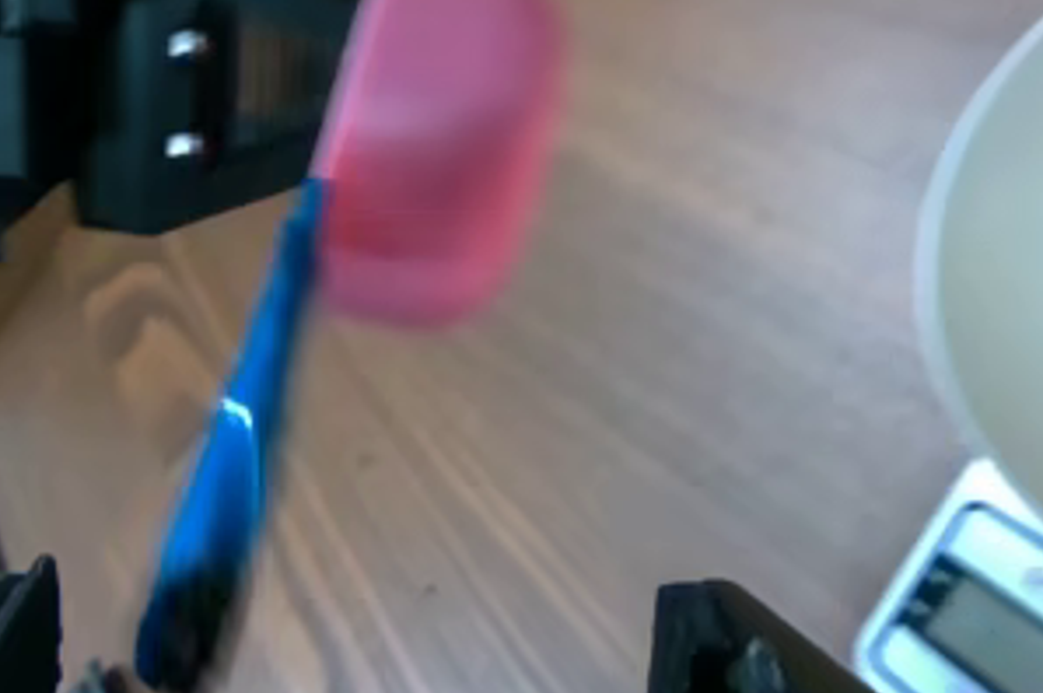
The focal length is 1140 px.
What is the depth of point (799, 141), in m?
0.433
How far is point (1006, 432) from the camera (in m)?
0.247
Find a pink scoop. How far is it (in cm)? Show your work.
Location: (449, 68)
Opposite edges: (335, 98), (547, 159)
Apparent span = √((547 - 335)² + (159 - 98)²) = 221 px
Physical span ≈ 4.0 cm
Depth = focal length × physical span / apparent span = 1140 × 4.0 / 221 = 20.6 cm
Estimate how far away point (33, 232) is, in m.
0.922
